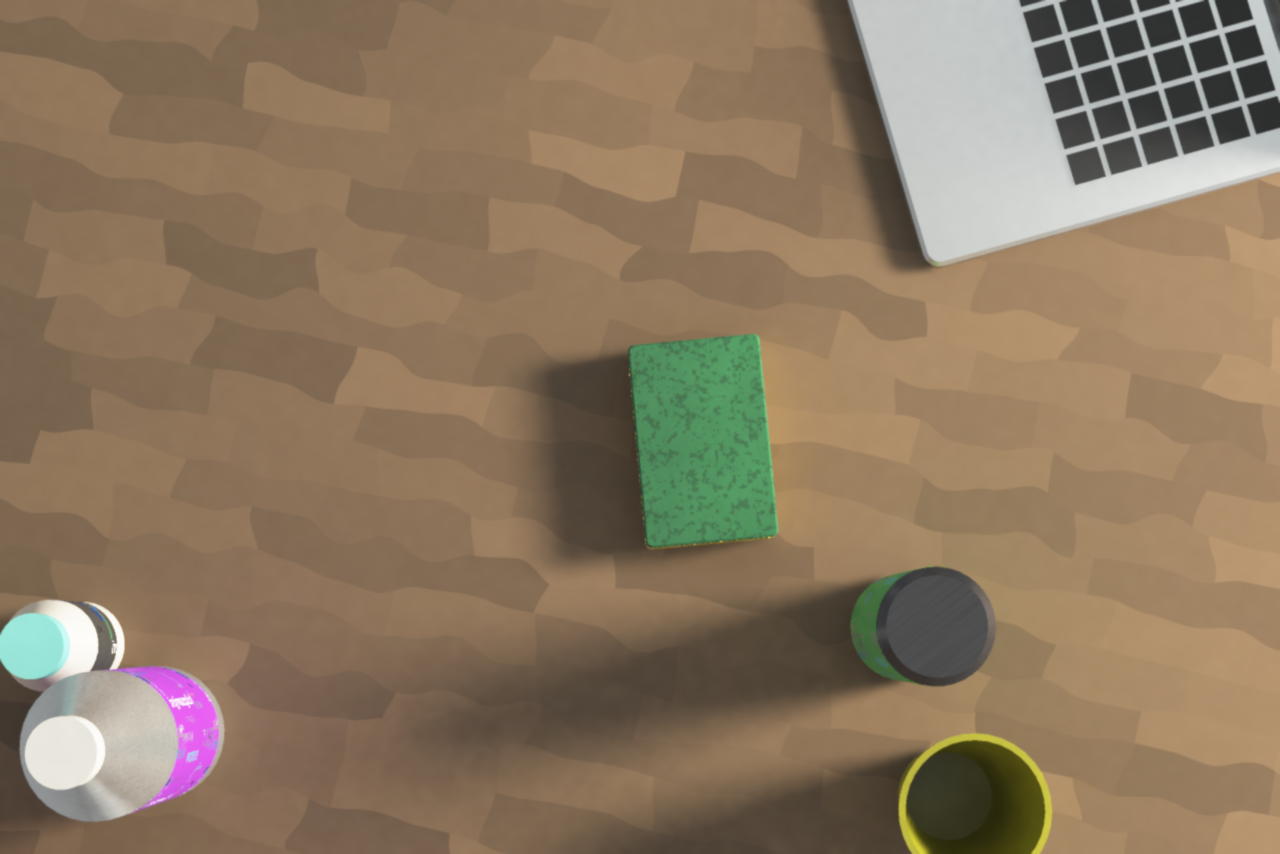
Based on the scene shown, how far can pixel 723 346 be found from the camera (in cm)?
113.4

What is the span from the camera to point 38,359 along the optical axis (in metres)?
1.161

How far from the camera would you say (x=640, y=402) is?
1.131 m

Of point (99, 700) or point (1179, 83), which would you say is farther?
point (1179, 83)

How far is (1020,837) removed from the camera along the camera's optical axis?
1.072 m

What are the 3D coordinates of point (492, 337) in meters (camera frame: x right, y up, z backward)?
(-0.074, 0.045, -1.162)

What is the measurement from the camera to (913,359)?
3.809 ft

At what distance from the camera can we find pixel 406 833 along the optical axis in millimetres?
1140

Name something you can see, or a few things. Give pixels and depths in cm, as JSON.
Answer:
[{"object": "bottle", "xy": [120, 740], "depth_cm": 98.3}, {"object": "sponge", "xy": [702, 441], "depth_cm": 113.0}]

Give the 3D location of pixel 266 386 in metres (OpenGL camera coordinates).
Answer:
(-0.188, 0.020, -1.160)

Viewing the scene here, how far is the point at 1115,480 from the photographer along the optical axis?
115.6 cm

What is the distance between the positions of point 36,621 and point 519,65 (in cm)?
36.8

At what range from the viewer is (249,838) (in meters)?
1.140

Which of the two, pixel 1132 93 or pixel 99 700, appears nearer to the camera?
pixel 99 700

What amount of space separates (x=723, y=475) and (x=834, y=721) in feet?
0.446

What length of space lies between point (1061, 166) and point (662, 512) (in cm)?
26.7

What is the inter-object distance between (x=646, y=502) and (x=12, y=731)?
336 mm
